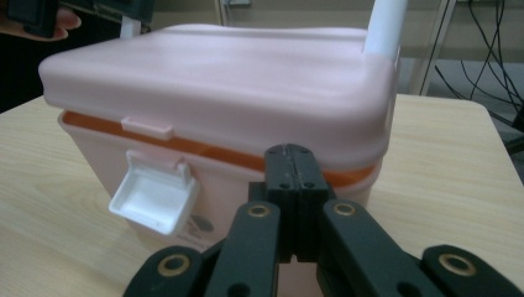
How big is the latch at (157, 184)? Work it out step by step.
Real size: about 3.7 cm
Opposite edges: (144, 225), (167, 157)
Size in the image = sqrt((167 - 144)^2 + (225 - 157)^2) = 72 px
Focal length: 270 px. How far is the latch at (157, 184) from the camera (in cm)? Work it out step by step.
Distance = focal length * real size / size in the image = 270 * 3.7 / 72 = 13.9 cm
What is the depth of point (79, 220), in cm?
27.5
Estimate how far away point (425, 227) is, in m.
0.238
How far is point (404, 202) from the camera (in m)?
0.261
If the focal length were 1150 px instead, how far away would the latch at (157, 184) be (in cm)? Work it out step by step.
Distance = focal length * real size / size in the image = 1150 * 3.7 / 72 = 59.1 cm
